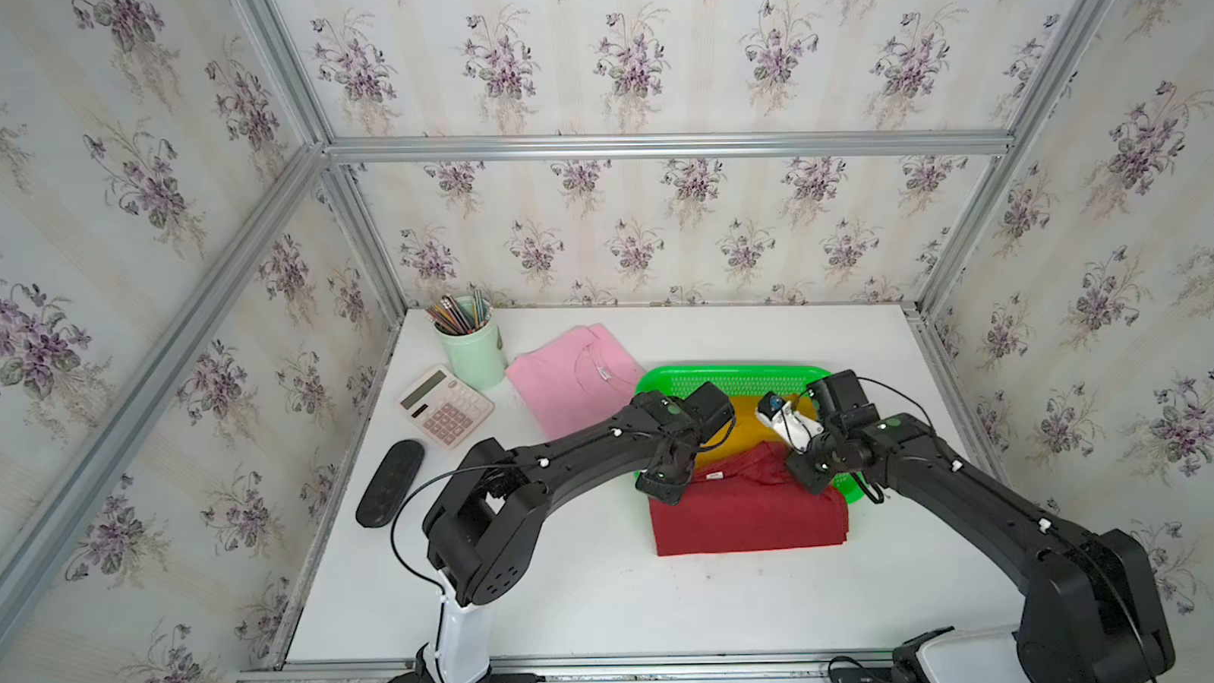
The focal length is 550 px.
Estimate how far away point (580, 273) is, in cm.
120.9
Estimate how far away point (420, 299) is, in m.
1.25
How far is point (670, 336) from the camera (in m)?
1.20
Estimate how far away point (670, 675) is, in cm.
78.2
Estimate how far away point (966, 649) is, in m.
0.57
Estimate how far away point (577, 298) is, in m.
1.25
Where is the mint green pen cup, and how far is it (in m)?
(477, 358), 1.046 m
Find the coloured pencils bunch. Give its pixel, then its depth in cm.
(449, 317), 102.5 cm
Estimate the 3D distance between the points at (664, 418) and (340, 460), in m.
0.73
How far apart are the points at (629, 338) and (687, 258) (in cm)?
21.2
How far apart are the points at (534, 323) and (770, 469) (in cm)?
63.0
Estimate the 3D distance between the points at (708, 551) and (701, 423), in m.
0.27
